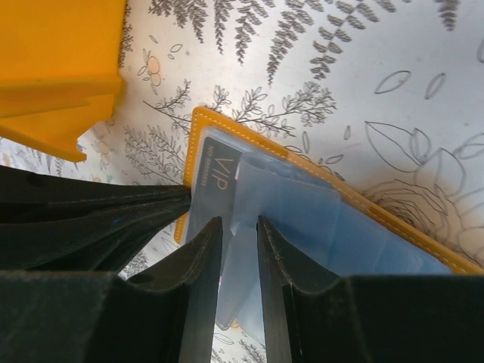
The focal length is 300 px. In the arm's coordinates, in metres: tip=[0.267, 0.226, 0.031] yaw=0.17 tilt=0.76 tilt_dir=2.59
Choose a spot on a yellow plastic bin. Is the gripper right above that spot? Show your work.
Yellow plastic bin: pixel (61, 79)
Where the gripper would land: (250, 216)
Gap right in the image ≈ -0.096 m
Gap up in the image ≈ 0.067 m
Image right, in the arm's axes = (cos(yaw), sin(yaw)) = (cos(0.17), sin(0.17)) = (0.986, 0.169)
Image up, in the arm's axes = (-sin(yaw), cos(yaw)) = (-0.169, 0.986)
Move = gap right × image right + gap up × image up = -0.096 × (0.986, 0.169) + 0.067 × (-0.169, 0.986) = (-0.106, 0.050) m
Goal = tip + move = (0.267, 0.226) + (-0.106, 0.050) = (0.161, 0.276) m
Length of the move = √((-0.106)² + 0.050²) = 0.117 m
Lined up (within 0.02 m)? 0.117 ≥ 0.02, so no
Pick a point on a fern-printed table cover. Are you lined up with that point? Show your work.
Fern-printed table cover: pixel (367, 86)
Where the gripper would land: (250, 216)
Gap right in the image ≈ 0.047 m
Gap up in the image ≈ 0.067 m
Image right, in the arm's axes = (cos(yaw), sin(yaw)) = (cos(0.17), sin(0.17)) = (0.986, 0.169)
Image up, in the arm's axes = (-sin(yaw), cos(yaw)) = (-0.169, 0.986)
Move = gap right × image right + gap up × image up = 0.047 × (0.986, 0.169) + 0.067 × (-0.169, 0.986) = (0.035, 0.074) m
Goal = tip + move = (0.267, 0.226) + (0.035, 0.074) = (0.302, 0.300) m
Length of the move = √(0.035² + 0.074²) = 0.082 m
Lined up (within 0.02 m)? 0.082 ≥ 0.02, so no
